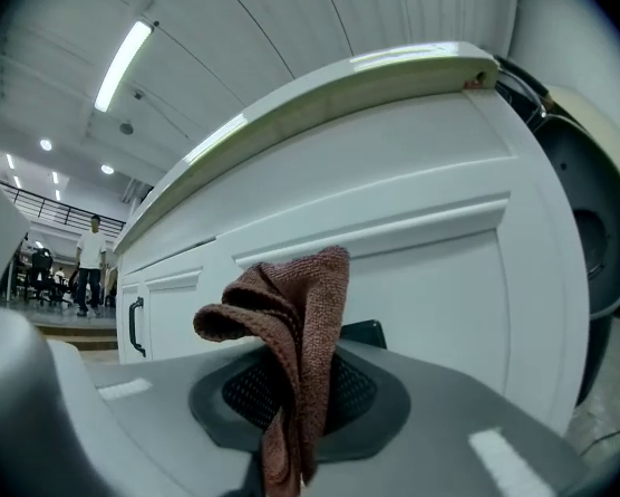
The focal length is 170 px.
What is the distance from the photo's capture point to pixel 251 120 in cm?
15.0

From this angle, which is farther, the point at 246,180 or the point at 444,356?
the point at 246,180

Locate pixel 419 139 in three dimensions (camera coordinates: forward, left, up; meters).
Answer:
(0.113, -0.092, 0.093)

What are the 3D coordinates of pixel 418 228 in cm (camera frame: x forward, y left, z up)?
(9.7, -7.0, 1.3)

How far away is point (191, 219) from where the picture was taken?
0.221 m

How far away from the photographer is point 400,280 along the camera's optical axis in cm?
10.2

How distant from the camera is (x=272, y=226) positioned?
0.465 feet

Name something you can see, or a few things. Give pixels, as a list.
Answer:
- cloth (293,332)

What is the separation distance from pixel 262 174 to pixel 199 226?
117 millimetres

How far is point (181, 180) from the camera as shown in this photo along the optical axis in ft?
0.677

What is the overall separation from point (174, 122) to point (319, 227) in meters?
3.156

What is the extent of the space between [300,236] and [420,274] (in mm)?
89

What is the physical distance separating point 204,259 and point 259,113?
0.580ft

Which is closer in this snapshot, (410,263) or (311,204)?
(410,263)

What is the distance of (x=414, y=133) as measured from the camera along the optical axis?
0.116 m

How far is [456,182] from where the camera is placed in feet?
0.291

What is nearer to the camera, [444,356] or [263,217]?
[444,356]

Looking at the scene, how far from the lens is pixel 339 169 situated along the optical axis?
137mm
